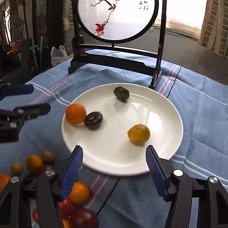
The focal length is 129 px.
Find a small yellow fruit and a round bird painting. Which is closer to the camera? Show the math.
Small yellow fruit: at (138, 134), depth ≈ 22.5 cm
Round bird painting: at (117, 6), depth ≈ 30.6 cm
Comparison: 22.5 < 30.6
Closer: small yellow fruit
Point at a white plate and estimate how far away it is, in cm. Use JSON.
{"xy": [136, 159], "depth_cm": 22.1}
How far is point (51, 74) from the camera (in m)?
0.480
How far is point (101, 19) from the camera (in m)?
0.357
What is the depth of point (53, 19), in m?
1.072
